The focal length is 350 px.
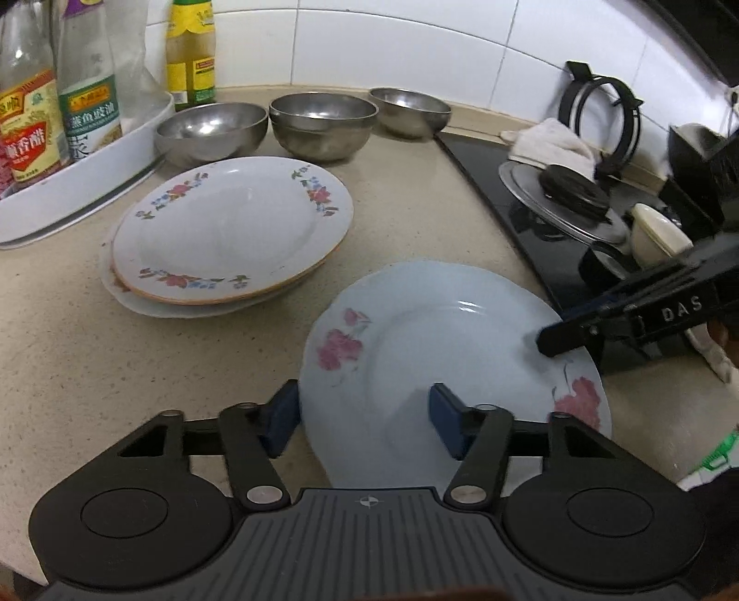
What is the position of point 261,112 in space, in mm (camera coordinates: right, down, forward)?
(-110, -204, 297)

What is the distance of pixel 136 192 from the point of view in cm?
26.7

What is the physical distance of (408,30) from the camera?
0.379 metres

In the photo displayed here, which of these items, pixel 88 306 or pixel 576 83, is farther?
pixel 576 83

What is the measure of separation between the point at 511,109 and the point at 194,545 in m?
0.665

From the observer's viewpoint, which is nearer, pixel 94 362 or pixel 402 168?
pixel 94 362

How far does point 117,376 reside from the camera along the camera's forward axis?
0.153 metres

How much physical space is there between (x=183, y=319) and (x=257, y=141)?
19.6cm

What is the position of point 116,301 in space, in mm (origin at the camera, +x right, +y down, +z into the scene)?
(-168, -7, 184)

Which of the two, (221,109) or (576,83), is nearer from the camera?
(221,109)

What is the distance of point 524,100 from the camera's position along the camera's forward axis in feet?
1.573

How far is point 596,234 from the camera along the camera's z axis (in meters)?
0.311

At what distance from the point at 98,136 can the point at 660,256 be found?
562mm

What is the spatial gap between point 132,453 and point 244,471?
0.117ft

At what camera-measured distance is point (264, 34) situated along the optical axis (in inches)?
13.92

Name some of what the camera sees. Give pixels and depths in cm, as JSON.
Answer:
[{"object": "metal lid", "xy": [559, 198], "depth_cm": 33.6}, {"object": "tiled wall", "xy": [369, 41], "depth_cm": 39.0}, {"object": "white tray", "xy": [87, 184], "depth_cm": 21.5}, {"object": "speckled bench", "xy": [93, 361], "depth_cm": 15.4}, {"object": "pale blue plate", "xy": [443, 351], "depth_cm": 17.6}]

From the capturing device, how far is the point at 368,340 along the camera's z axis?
0.558ft

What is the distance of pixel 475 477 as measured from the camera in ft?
0.213
